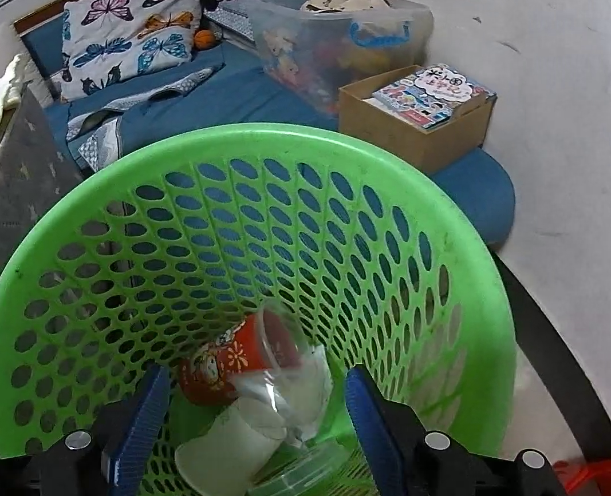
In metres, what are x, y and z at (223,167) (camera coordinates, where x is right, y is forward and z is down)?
(-0.056, 0.238, -0.057)

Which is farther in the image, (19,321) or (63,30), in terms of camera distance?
(63,30)

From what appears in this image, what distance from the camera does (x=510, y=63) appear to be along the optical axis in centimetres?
53.4

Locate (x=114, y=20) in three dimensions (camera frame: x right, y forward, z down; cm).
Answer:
(-71.2, 104.7, -94.3)

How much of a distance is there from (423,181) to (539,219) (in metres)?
0.610

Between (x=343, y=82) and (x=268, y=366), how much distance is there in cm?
62.7

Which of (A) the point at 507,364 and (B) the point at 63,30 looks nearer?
(A) the point at 507,364

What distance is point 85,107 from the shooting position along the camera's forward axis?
3.298 feet

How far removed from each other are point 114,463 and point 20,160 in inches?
14.26

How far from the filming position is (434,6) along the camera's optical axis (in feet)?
2.036

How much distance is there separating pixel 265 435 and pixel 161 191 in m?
0.206

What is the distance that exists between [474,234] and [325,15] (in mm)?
596

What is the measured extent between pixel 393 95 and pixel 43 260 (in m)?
0.680

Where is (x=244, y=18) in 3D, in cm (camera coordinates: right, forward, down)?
(-17.8, 102.9, -80.8)

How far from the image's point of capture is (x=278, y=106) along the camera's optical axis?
2.588 feet

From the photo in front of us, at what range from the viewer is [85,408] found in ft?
0.618

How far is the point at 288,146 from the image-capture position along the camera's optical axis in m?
0.223

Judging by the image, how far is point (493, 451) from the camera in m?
0.098

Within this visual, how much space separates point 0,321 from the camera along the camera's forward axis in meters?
0.139

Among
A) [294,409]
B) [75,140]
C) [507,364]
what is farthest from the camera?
[75,140]

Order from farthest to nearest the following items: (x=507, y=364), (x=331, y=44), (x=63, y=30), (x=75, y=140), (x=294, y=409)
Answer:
1. (x=63, y=30)
2. (x=75, y=140)
3. (x=331, y=44)
4. (x=294, y=409)
5. (x=507, y=364)

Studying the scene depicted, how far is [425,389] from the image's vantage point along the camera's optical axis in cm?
17.4

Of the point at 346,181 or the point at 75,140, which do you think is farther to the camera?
the point at 75,140
